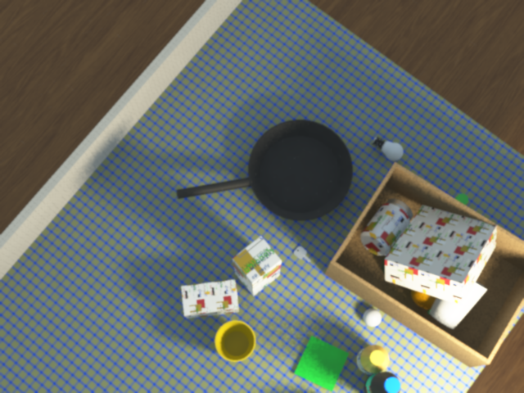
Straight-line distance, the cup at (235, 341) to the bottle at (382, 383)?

1.2 feet

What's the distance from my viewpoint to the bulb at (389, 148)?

Maybe 6.6 feet.

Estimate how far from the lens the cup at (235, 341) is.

The depth is 6.4 feet.

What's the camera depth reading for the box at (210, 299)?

6.2 feet.

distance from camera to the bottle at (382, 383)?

I'd estimate 5.7 feet.

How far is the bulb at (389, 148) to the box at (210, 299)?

1.8 feet or so.

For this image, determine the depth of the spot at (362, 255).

Maybe 6.5 feet.

